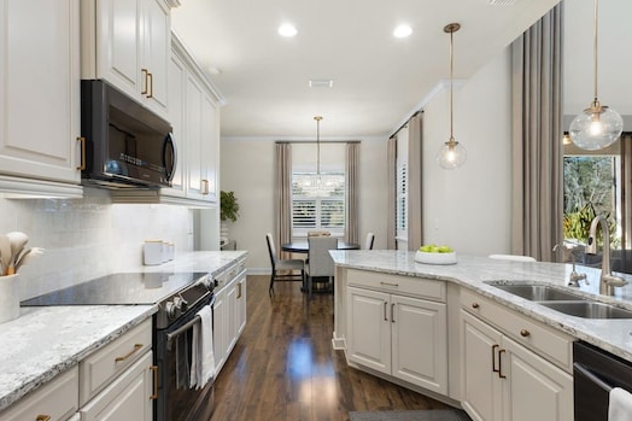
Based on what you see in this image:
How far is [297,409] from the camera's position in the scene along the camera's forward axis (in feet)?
7.37

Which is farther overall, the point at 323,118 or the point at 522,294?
the point at 323,118

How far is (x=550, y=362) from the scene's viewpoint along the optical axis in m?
1.34

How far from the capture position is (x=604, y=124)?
2.18 m

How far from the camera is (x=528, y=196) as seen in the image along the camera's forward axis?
3.91 m

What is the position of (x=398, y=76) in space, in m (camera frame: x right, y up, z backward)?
(0.99, 1.61, -4.04)

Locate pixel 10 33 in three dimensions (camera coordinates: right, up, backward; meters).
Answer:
(-0.97, 0.56, -1.05)

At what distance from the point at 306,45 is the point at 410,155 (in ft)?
8.29

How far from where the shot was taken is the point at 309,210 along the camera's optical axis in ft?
24.0

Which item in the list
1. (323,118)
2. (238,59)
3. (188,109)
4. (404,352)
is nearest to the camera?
(404,352)

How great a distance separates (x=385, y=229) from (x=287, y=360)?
4783 mm

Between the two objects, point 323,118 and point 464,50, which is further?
point 323,118

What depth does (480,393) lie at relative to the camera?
1.87 metres

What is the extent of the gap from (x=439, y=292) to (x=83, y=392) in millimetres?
1997

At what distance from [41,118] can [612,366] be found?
82.3 inches

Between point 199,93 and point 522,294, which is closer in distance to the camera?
point 522,294

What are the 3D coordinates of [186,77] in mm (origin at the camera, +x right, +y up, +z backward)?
(-1082, 1107, -2792)

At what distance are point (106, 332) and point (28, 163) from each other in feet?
2.05

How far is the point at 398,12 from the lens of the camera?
8.94 feet

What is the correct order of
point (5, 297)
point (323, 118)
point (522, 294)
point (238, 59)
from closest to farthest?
point (5, 297) < point (522, 294) < point (238, 59) < point (323, 118)

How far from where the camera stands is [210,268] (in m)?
2.46

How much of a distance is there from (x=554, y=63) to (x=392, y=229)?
3545 mm

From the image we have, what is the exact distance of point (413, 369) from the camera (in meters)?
2.37
